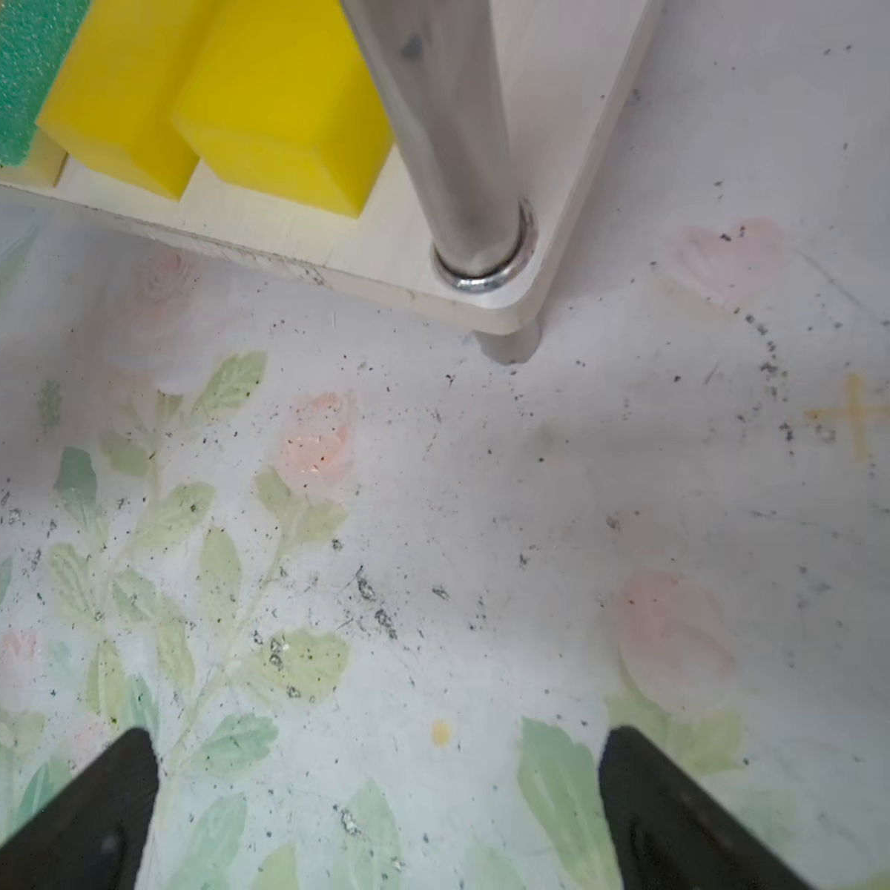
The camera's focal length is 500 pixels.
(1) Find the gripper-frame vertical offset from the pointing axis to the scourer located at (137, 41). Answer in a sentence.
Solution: The TCP, moving up or down in the gripper's frame to center on the scourer located at (137, 41), needs to go 0.140m up.
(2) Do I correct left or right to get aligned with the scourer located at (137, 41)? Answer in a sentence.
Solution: With the gripper as reference, the scourer located at (137, 41) sits to the left.
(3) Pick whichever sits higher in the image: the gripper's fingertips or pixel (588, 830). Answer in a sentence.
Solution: In the image, the gripper's fingertips appear higher than pixel (588, 830).
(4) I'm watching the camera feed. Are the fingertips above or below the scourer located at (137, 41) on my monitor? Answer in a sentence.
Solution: The fingertips appear below the scourer located at (137, 41) in the image.
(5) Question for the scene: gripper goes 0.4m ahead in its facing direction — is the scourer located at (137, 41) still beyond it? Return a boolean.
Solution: false
